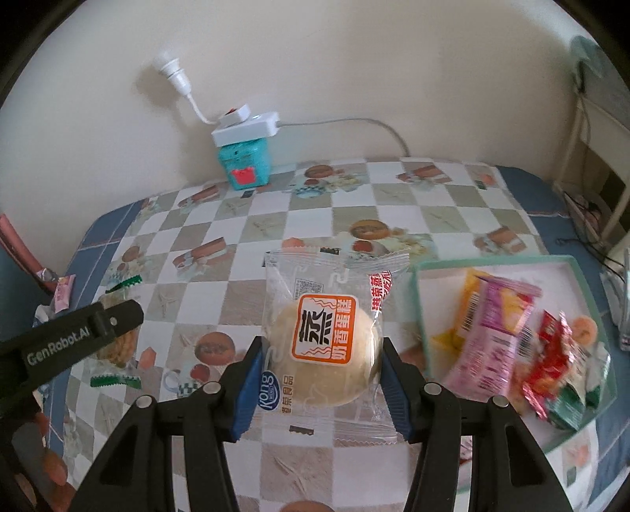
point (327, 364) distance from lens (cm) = 10
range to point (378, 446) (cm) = 17
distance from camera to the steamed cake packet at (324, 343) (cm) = 10
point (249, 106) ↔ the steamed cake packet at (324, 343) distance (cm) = 43
